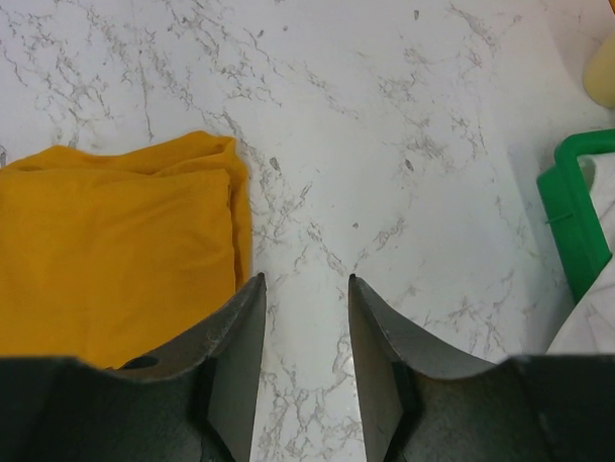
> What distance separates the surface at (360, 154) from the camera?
0.379 metres
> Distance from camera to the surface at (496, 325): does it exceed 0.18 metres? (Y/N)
Y
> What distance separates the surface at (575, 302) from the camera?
0.353 metres
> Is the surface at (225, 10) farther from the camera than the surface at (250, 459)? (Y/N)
Y
